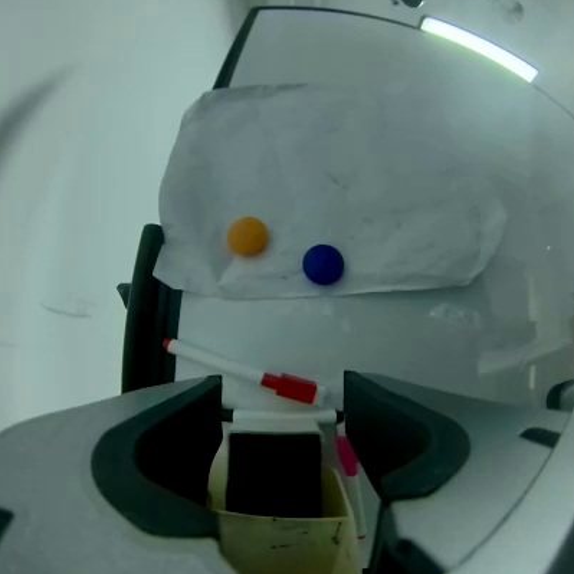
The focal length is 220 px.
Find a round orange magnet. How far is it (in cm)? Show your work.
Location: (246, 236)
Edge pixels: (228, 236), (268, 236)
Span in the image = 268 - 228 = 40 px
Physical span ≈ 3.0 cm
Depth = focal length * physical span / span in the image = 220 * 3.0 / 40 = 16.5 cm
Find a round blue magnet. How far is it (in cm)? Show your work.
Location: (324, 263)
Edge pixels: (302, 265), (344, 265)
Span in the image = 344 - 302 = 42 px
Physical span ≈ 3.0 cm
Depth = focal length * physical span / span in the image = 220 * 3.0 / 42 = 15.7 cm
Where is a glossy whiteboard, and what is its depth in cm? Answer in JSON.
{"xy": [459, 325], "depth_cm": 14.3}
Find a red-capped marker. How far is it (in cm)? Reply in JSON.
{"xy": [243, 373], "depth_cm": 13.8}
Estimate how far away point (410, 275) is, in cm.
14.5
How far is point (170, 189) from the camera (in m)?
0.16
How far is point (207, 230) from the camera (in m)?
0.16
